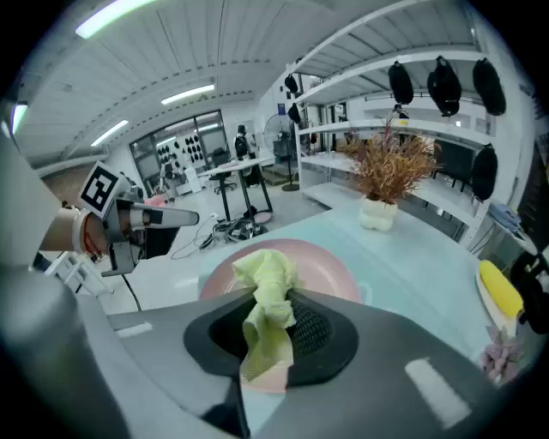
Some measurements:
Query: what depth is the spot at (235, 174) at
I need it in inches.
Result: Roughly 150.4 inches.
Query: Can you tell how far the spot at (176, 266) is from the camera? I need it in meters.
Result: Roughly 1.231 meters.
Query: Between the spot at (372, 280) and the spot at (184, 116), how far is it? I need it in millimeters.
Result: Roughly 5400 millimeters.
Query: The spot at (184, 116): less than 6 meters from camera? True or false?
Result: True.
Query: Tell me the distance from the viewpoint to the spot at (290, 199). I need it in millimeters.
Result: Roughly 2173 millimeters.
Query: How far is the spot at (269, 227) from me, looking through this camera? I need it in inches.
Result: Roughly 61.6 inches.
